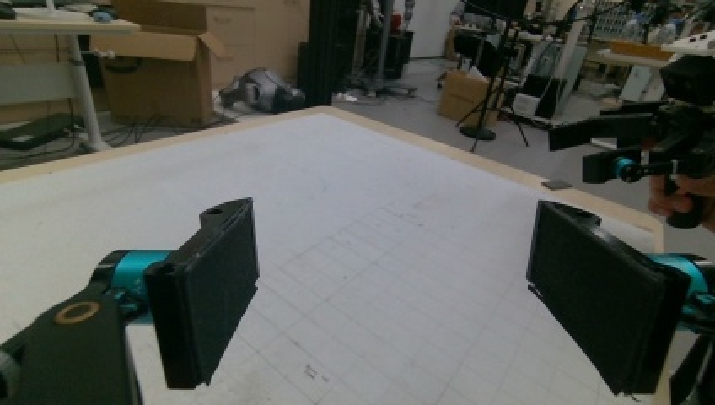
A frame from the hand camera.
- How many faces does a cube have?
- A cube has six faces.
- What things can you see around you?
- I can see a white-topped table with grid lines, two black gripper fingers, cardboard boxes, a tripod stand, another black gripper-like device held by a hand, and a desk.
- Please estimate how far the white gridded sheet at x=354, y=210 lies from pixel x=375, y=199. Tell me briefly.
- roughly 3.4 cm
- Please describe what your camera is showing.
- My open black gripper is over a mostly bare white table with faint grid lines, in a cluttered workshop or lab where a hand holds a similar device on the right.
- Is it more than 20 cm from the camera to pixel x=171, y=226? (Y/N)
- Y
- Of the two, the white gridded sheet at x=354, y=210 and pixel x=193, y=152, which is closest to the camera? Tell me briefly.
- Looks like the white gridded sheet at x=354, y=210.
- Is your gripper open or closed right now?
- My gripper is open, with a wide gap between its two black fingers.
